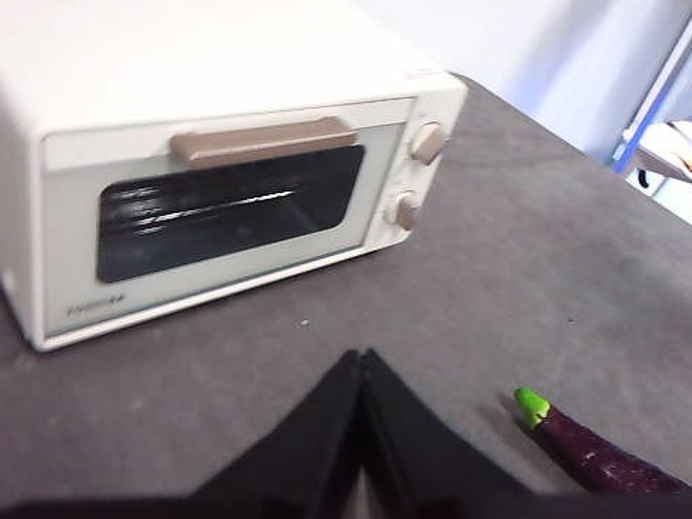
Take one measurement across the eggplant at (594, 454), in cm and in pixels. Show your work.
Physical size: about 4.0 cm
Edge pixels: (578, 482), (604, 439)
Apparent size = sqrt((604 - 578)^2 + (482 - 439)^2) = 50 px
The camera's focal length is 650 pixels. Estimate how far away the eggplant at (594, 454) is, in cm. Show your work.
Distance = focal length * physical size / apparent size = 650 * 4.0 / 50 = 52.0 cm
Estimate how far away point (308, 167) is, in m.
0.51
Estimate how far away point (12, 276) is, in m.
0.45
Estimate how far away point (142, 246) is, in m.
0.46
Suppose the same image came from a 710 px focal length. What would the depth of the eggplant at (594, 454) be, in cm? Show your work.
Distance = focal length * physical size / apparent size = 710 * 4.0 / 50 = 56.8 cm
